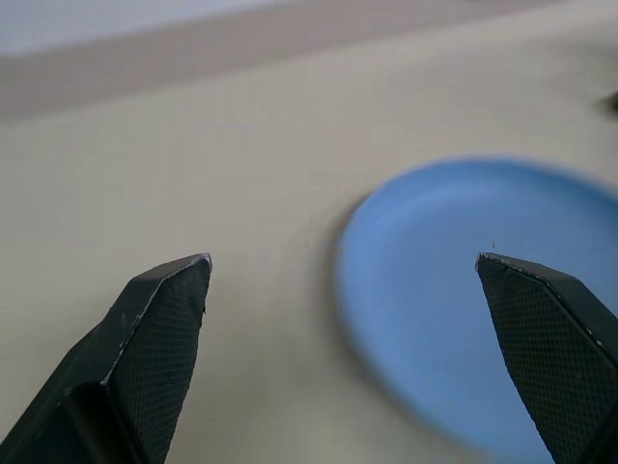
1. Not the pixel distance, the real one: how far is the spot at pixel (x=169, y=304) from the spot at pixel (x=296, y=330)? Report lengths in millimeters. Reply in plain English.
A string stretched from the spot at pixel (x=169, y=304) to the spot at pixel (x=296, y=330) would measure 136 millimeters.
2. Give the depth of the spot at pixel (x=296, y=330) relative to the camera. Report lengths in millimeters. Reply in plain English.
Relative to the camera, the spot at pixel (x=296, y=330) sits at a depth of 204 millimeters.
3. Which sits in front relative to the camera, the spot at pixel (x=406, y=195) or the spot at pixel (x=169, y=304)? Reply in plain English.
The nearer to the camera, of the spot at pixel (x=406, y=195) and the spot at pixel (x=169, y=304), is the spot at pixel (x=169, y=304).
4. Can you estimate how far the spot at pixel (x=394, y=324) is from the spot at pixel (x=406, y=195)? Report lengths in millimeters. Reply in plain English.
Going straight from the spot at pixel (x=406, y=195) to the spot at pixel (x=394, y=324) covers 98 millimeters.
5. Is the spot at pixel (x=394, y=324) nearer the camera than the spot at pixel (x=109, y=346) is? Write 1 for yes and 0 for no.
0
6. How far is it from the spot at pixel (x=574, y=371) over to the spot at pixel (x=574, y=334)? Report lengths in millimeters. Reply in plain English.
From the spot at pixel (x=574, y=371) to the spot at pixel (x=574, y=334) it is 6 millimeters.
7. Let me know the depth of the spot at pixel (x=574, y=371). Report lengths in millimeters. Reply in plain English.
The spot at pixel (x=574, y=371) sits 65 millimeters from the camera.
